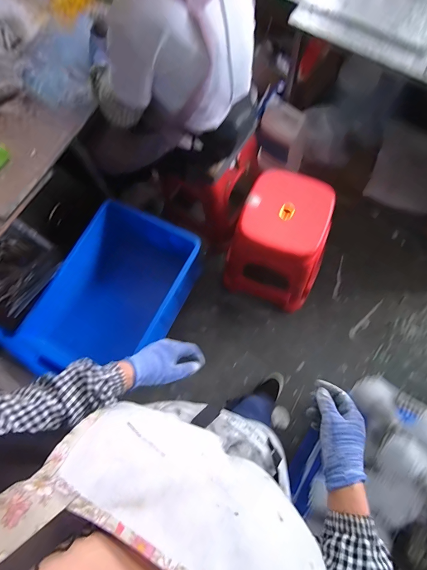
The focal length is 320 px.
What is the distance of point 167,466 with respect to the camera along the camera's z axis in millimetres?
245

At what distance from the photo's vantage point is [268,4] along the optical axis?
168.9 centimetres

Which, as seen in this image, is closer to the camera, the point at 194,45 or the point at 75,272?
the point at 194,45

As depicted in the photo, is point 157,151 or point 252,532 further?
point 157,151

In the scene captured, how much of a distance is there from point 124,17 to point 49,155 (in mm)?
455

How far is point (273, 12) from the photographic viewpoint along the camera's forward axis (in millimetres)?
1738

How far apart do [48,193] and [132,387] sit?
117.7cm

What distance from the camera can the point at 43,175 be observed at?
3.372 feet

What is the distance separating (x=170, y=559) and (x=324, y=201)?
112.6cm

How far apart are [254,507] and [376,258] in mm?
1566

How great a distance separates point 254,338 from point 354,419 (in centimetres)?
104.6

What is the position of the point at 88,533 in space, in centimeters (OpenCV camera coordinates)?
(-7.2, 14.4, 18.3)

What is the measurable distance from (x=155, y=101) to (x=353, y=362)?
1267 mm

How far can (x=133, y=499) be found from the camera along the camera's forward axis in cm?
21.0

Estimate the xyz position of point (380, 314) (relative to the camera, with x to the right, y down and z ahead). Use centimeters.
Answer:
(78.4, 14.1, 150.3)

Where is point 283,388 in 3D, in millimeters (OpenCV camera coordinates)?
(318, 470, 1439)

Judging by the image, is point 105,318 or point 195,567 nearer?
point 195,567

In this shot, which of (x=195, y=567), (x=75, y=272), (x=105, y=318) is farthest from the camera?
(x=105, y=318)

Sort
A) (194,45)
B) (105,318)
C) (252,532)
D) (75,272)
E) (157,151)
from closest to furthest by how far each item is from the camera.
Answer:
(252,532), (194,45), (157,151), (75,272), (105,318)

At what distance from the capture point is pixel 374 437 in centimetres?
77.8

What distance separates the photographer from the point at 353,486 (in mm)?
412

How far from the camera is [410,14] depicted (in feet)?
3.490

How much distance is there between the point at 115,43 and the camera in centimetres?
78.8
